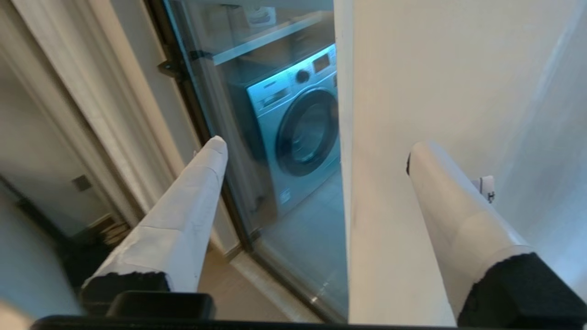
In terms of distance to the camera, between the point at [369, 35] and the point at [187, 79] the larger belongs to the point at [187, 79].
In terms of distance to the camera, between the point at [79, 277] and the point at [384, 78] the larger belongs to the point at [79, 277].
In terms of distance to the camera, between the point at [130, 216] and the point at [247, 216] the larger belongs to the point at [130, 216].
The distance separating the point at [369, 35] and the point at [247, 216] is roughly 1.2 metres.
The direct distance between the point at [384, 78] and the point at [130, 216] works out to 1.8 metres.
